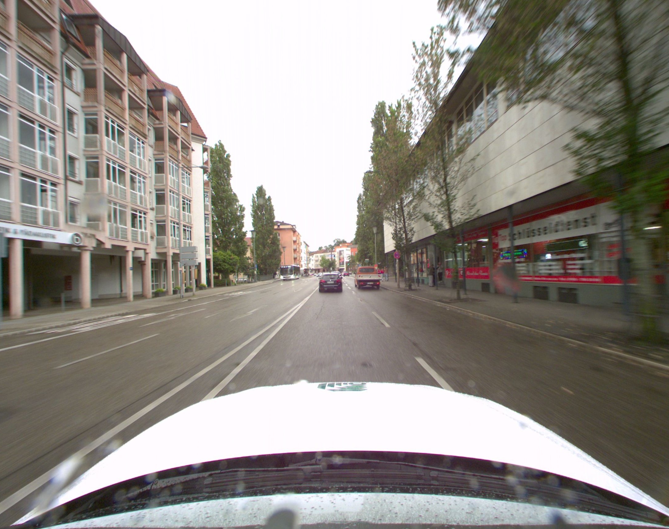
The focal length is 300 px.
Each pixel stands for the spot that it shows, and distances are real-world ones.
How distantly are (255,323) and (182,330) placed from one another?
2.16 metres

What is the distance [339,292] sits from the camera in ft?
72.1

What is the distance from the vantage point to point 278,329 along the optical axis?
8198 mm

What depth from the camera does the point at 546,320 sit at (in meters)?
7.73

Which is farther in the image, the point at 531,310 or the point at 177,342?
the point at 531,310

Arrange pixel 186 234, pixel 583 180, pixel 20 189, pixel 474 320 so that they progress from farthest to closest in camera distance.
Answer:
pixel 186 234, pixel 20 189, pixel 474 320, pixel 583 180

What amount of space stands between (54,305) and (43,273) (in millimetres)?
3743

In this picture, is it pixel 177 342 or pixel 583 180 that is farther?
pixel 177 342

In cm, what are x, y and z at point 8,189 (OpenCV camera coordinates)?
(-1496, -338, 1394)

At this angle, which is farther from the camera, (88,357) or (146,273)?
(146,273)

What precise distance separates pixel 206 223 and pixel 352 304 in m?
31.0

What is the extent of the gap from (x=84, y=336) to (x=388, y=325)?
9207 mm

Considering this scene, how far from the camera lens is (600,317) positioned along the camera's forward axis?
7601mm

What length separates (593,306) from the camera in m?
9.37

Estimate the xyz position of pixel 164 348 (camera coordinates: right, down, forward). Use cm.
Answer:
(-377, 185, 666)

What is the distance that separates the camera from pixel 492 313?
30.4ft

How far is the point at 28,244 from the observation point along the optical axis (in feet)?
51.3

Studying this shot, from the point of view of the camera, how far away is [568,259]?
11.8m

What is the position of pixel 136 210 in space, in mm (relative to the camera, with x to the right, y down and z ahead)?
(-14753, -3966, 22466)

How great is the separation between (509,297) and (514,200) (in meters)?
4.58

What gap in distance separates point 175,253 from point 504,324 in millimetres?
27572

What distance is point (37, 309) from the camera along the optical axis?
60.5ft

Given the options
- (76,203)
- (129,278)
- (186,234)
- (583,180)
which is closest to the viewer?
(583,180)
